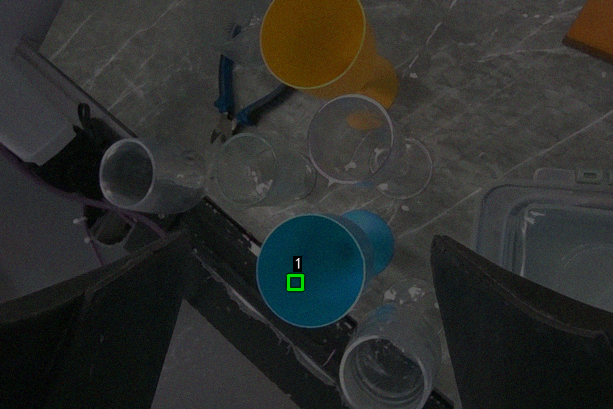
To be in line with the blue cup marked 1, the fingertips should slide 1.9 cm left.
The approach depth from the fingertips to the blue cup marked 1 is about 8.0 cm.
